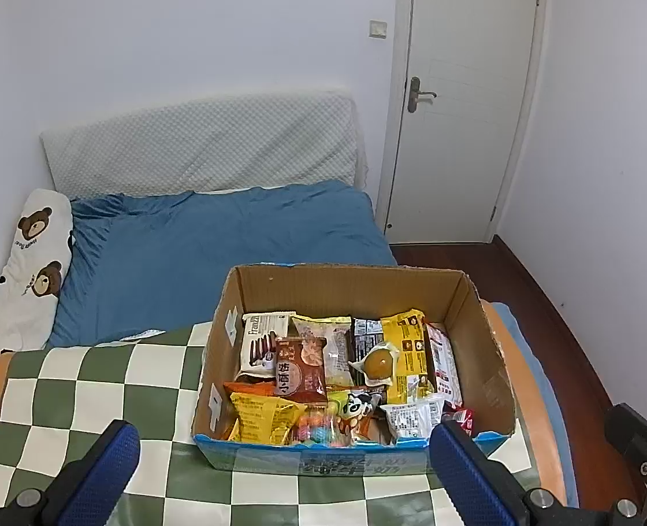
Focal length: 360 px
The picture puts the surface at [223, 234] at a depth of 4.3 feet.
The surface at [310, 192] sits 5.2 feet from the camera.
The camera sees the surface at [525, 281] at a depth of 6.7 feet.
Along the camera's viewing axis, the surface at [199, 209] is 4.7 feet out.
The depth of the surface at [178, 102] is 4.5 feet.
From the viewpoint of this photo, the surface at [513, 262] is 7.0 feet away.
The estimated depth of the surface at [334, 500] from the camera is 1.1 feet.
